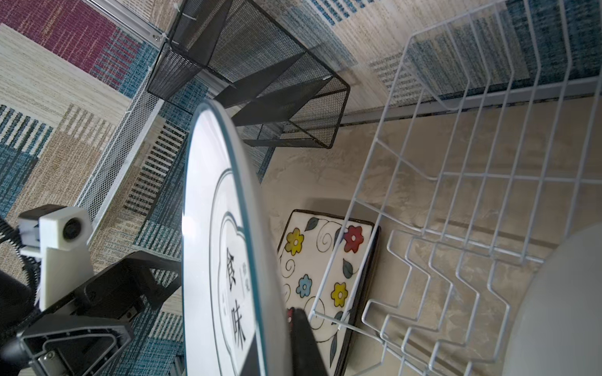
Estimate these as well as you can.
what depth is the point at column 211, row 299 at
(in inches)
Estimated at 7.5 in.
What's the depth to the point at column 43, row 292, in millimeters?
It's 221 mm away.
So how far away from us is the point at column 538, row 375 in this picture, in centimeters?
Around 13.3 cm.
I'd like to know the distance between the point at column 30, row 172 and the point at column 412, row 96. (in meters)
Roughly 0.826 m in a straight line.
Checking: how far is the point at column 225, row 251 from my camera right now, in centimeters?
It's 17.2 cm away.
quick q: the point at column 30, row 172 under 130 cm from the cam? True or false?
True.
